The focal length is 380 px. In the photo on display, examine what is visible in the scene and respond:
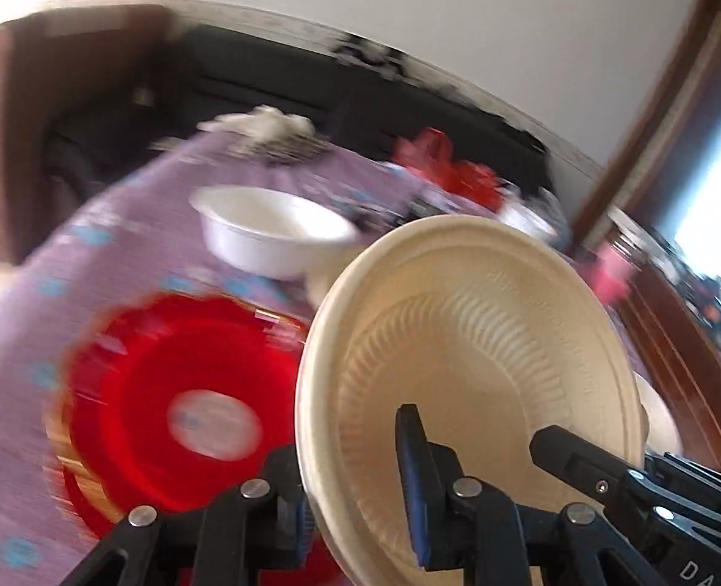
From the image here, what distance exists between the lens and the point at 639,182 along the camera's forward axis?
1292mm

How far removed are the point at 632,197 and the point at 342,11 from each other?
151.3 cm

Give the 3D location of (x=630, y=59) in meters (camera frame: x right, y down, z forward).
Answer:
(1.397, -1.252, 1.286)

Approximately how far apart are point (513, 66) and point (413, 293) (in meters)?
1.830

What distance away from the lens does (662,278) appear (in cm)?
101.5

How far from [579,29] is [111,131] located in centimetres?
205.9

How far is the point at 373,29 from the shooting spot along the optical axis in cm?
138.5

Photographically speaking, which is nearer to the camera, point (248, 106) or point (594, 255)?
point (594, 255)

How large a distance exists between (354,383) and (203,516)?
0.069 meters

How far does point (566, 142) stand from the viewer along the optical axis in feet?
5.360

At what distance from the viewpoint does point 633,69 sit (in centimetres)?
131.9

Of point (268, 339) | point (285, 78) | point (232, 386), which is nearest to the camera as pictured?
point (232, 386)

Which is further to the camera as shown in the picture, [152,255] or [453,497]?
[152,255]

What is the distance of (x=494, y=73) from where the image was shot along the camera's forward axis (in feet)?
4.830

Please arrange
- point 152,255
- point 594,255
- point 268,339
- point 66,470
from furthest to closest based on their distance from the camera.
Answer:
1. point 594,255
2. point 152,255
3. point 268,339
4. point 66,470

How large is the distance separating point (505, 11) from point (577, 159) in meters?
0.862

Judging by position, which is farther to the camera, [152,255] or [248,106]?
[248,106]

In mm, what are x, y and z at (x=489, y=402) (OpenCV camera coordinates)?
(58, 49, 157)

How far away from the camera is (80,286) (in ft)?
0.828

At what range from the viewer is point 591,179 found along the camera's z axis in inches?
68.30

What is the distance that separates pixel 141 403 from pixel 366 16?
1.757 metres

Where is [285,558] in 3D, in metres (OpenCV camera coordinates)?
(-0.016, 0.055, 0.063)

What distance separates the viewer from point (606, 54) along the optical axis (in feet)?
4.286
